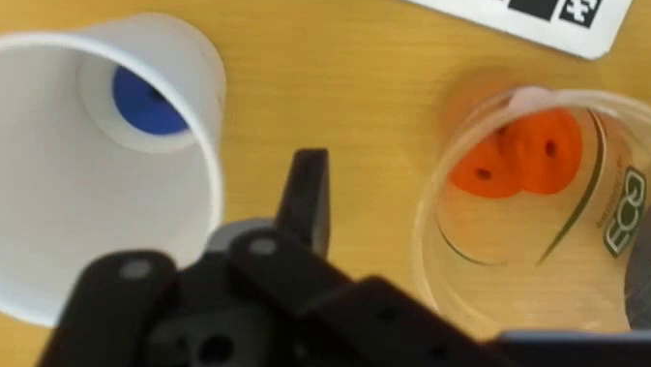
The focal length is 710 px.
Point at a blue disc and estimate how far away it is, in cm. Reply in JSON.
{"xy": [146, 110], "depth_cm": 29.0}
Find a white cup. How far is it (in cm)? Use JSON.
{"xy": [60, 168], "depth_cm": 26.4}
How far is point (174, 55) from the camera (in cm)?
23.0
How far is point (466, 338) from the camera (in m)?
0.087
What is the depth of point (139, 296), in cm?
10.0
